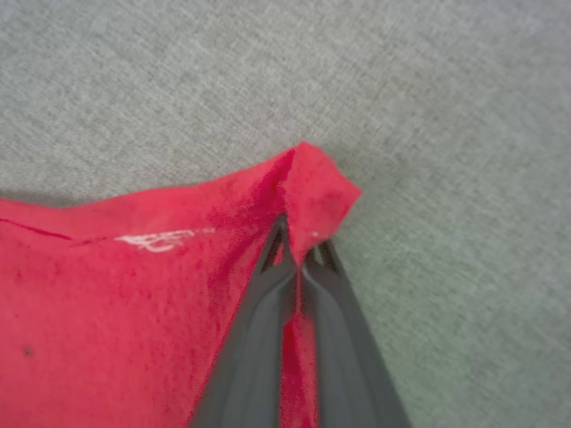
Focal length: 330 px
The surface at column 510, row 341 sits 10.3 cm from the camera.
In this image, the depth of the surface at column 157, row 353 is roughly 10.0 cm.
The estimated depth of the surface at column 550, row 359 from the camera is 10.4 cm.
In this image, the depth of the surface at column 207, row 193 is roughly 9.6 cm.
The camera sees the surface at column 565, row 95 at a depth of 9.7 cm.
The camera depth at the surface at column 401, row 60 is 9.6 cm.
From the viewpoint of this photo, the surface at column 536, row 121 is 9.7 cm away.
